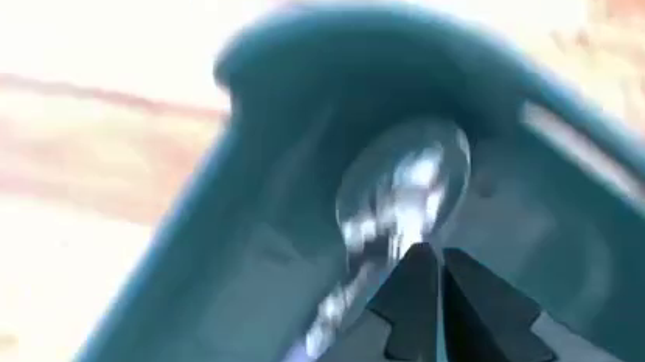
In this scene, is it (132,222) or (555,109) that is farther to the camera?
(132,222)

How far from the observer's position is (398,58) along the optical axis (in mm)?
146

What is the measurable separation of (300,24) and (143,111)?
2.11 inches

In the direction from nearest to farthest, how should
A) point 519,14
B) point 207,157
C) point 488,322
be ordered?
point 488,322
point 519,14
point 207,157

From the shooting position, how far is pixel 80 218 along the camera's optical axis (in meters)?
0.17

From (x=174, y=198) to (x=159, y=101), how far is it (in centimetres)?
3.0

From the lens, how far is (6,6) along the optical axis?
15.6 cm

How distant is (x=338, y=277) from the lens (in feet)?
0.54

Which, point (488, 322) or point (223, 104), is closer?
point (488, 322)

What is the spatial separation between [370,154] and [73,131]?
0.292 ft

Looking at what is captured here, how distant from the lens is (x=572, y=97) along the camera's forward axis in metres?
0.14

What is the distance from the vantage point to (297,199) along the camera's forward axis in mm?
163

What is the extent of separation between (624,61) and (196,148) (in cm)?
13.1

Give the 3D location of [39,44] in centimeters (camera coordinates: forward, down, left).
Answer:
(15.8, -3.9, 8.0)

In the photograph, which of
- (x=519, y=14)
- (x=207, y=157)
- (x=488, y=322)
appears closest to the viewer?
(x=488, y=322)

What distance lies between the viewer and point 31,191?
169 mm

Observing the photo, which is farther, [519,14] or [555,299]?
[555,299]

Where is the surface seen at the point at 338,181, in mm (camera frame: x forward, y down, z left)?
(161, 0, -5)

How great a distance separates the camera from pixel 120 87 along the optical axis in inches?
6.22

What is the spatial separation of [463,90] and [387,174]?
34 millimetres

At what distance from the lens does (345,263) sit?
0.16m

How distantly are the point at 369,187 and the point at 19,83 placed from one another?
0.11 m

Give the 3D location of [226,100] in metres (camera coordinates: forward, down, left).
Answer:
(0.155, -0.024, 0.028)
